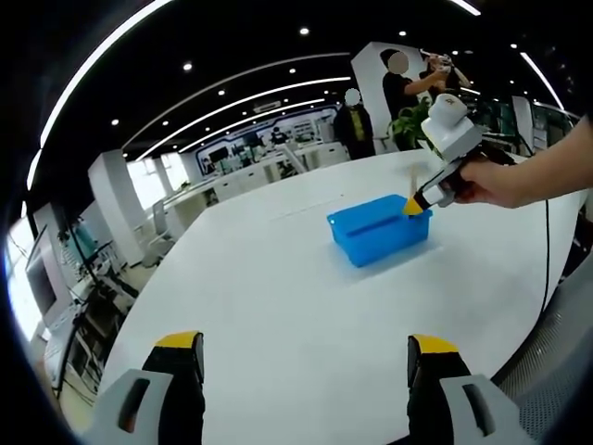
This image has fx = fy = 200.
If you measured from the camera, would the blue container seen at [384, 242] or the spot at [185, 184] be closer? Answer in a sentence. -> The blue container seen at [384, 242] is in front.
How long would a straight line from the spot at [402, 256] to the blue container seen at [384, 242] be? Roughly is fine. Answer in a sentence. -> The distance is about 4 cm.
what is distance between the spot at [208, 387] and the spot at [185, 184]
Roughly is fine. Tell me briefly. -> Roughly 574 cm.
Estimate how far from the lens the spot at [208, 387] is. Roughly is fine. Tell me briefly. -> Maybe 17 cm.
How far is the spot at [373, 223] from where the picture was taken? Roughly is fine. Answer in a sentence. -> It's roughly 40 cm from the lens.
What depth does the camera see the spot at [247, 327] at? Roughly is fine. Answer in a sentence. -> The depth is 26 cm.
